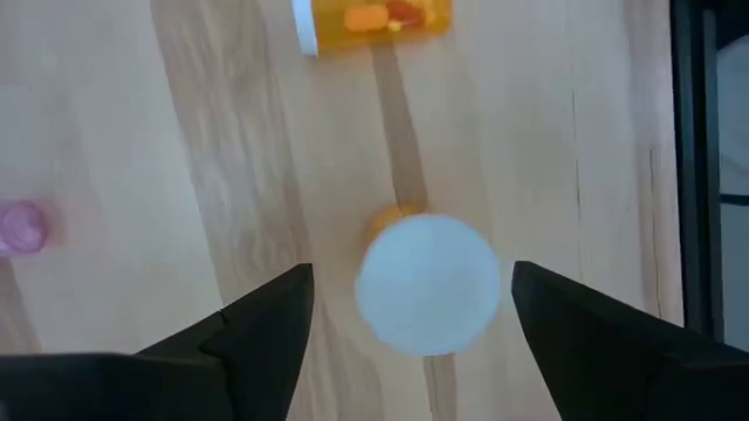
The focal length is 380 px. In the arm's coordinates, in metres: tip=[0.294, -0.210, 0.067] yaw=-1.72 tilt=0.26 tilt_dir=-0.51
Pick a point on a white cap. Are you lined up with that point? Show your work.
White cap: at (306, 29)
Going straight down, the gripper lands at: (410, 275)
Error right in the picture: about -0.034 m
Error up in the picture: about 0.089 m
Picture right, in the arm's axes = (cos(yaw), sin(yaw)) = (cos(-1.72), sin(-1.72)) = (-0.149, -0.989)
Picture up, in the arm's axes = (-sin(yaw), cos(yaw)) = (0.989, -0.149)
Move = error right * picture right + error up * picture up = -0.034 * (-0.149, -0.989) + 0.089 * (0.989, -0.149) = (0.093, 0.020) m
Goal = tip + move = (0.294, -0.210) + (0.093, 0.020) = (0.387, -0.190) m
Length of the move = sqrt(0.093^2 + 0.020^2) = 0.095 m
Lined up (within 0.02 m)? 0.095 >= 0.02, so no
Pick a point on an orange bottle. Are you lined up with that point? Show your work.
Orange bottle: at (339, 23)
Going straight down, the gripper lands at: (410, 275)
Error right in the picture: about -0.020 m
Error up in the picture: about 0.092 m
Picture right, in the arm's axes = (cos(yaw), sin(yaw)) = (cos(-1.72), sin(-1.72)) = (-0.149, -0.989)
Picture up, in the arm's axes = (-sin(yaw), cos(yaw)) = (0.989, -0.149)
Move = error right * picture right + error up * picture up = -0.020 * (-0.149, -0.989) + 0.092 * (0.989, -0.149) = (0.094, 0.006) m
Goal = tip + move = (0.294, -0.210) + (0.094, 0.006) = (0.388, -0.204) m
Length of the move = sqrt(0.094^2 + 0.006^2) = 0.094 m
Lined up (within 0.02 m)? 0.094 >= 0.02, so no
